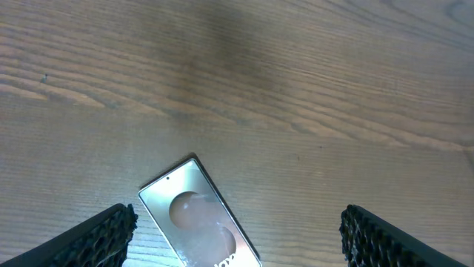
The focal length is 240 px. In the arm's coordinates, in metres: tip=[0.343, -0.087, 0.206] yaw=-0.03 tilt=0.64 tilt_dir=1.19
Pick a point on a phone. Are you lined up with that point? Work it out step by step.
Phone: at (181, 199)
Where the gripper would land if it went straight down: (195, 184)
Offset right in the image ≈ -0.015 m
Offset up in the image ≈ -0.017 m
Image right, in the arm's axes = (cos(yaw), sin(yaw)) = (cos(-0.03), sin(-0.03)) = (1.000, -0.030)
Image up, in the arm's axes = (-sin(yaw), cos(yaw)) = (0.030, 1.000)
Move = offset right × image right + offset up × image up = -0.015 × (1.000, -0.030) + (-0.017) × (0.030, 1.000) = (-0.016, -0.017) m
New position = tip + move = (0.343, -0.087) + (-0.016, -0.017) = (0.327, -0.104) m
Length of the move = √((-0.016)² + (-0.017)²) = 0.023 m
Lined up (within 0.02 m)? 0.023 ≥ 0.02, so no
